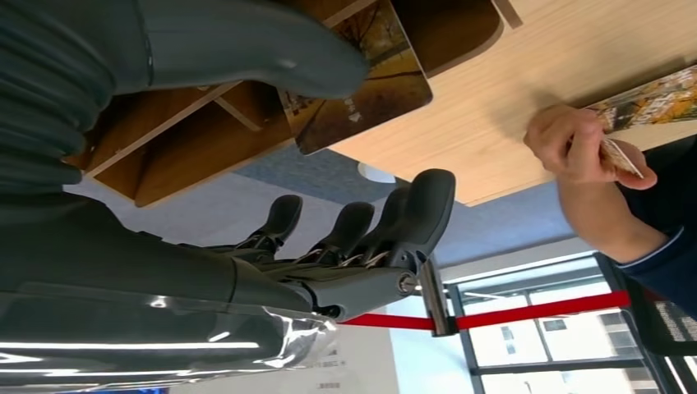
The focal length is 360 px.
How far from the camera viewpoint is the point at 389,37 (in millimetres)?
111

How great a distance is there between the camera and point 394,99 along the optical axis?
0.11 metres

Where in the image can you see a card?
(362,89)

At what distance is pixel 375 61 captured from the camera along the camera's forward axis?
0.11 m

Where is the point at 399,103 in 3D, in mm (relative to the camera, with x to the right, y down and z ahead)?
(16, -30, 109)

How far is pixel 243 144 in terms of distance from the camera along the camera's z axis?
147mm

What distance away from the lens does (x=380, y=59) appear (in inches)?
4.39

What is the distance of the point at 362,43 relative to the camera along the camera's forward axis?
114 mm

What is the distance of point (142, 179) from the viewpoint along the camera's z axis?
0.572 feet

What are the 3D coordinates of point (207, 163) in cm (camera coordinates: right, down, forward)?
(-6.1, -1.7, 15.5)

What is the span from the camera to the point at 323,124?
0.392 feet
